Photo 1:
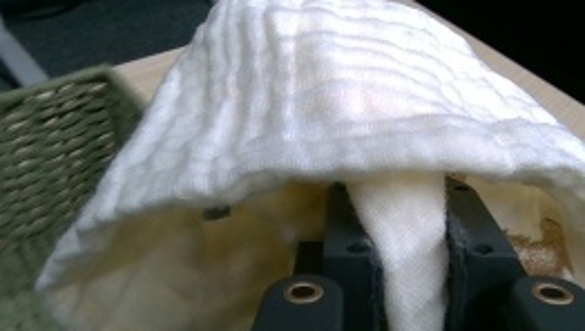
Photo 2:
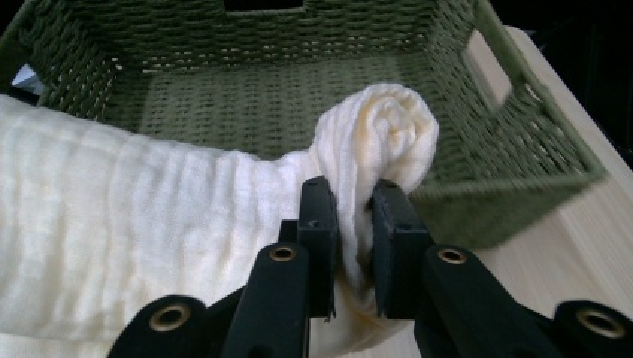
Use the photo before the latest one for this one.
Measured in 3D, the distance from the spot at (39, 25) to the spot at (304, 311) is 75.4 inches.
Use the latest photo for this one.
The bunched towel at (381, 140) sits 4.0 inches from the camera.
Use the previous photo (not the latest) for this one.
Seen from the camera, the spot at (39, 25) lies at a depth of 68.0 inches.
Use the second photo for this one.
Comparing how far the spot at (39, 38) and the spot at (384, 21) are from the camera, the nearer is the spot at (39, 38).
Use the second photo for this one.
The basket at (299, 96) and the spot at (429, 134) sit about 10.5 inches from each other.
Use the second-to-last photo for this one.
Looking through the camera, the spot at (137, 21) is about 71.6 inches away.
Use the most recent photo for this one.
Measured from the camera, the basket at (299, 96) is 14.5 inches away.
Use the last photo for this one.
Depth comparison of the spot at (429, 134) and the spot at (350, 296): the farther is the spot at (429, 134).
